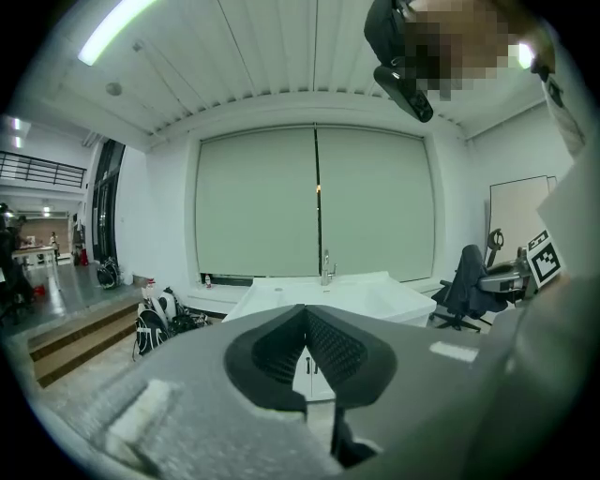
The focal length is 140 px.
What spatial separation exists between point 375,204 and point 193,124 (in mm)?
2608

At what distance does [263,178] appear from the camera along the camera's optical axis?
5.264 feet

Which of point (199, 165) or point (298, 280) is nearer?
point (298, 280)

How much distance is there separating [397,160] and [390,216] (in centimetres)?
77.6

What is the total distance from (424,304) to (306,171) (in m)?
1.637

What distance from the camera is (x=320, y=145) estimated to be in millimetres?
1566

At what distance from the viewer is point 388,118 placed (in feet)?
4.351

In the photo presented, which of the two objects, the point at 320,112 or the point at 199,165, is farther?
the point at 199,165

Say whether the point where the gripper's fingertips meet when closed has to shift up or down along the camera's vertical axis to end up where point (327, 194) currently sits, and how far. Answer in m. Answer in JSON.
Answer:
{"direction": "up", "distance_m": 0.545}

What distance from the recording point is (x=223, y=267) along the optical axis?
166.2 centimetres

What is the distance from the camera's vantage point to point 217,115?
127.7 centimetres

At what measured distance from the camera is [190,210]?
158.3cm

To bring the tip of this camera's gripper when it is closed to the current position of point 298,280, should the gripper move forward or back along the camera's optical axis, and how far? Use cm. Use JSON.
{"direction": "forward", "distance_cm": 82.8}

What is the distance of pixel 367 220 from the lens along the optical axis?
62.35 inches

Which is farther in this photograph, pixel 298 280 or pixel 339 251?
pixel 339 251

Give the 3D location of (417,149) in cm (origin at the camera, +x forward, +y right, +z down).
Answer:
(150.9, 169.5, -127.1)

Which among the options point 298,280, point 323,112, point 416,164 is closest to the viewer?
point 298,280

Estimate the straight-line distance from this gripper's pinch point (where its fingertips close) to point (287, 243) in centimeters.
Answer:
153.0

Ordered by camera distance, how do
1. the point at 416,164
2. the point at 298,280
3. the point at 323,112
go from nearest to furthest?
1. the point at 298,280
2. the point at 323,112
3. the point at 416,164

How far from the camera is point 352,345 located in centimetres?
6.1

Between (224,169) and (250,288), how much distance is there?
1579 millimetres

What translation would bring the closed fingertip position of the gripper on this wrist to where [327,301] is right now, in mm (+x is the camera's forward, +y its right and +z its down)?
(630, 139, 310)

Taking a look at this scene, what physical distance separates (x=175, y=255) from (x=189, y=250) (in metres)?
0.228

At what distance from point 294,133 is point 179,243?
205.7cm

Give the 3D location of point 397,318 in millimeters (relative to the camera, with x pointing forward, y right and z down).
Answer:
(489, 413, 353)

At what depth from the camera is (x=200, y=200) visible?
5.362 feet

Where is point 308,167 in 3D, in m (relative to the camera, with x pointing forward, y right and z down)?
(1.590, 0.092, -0.831)
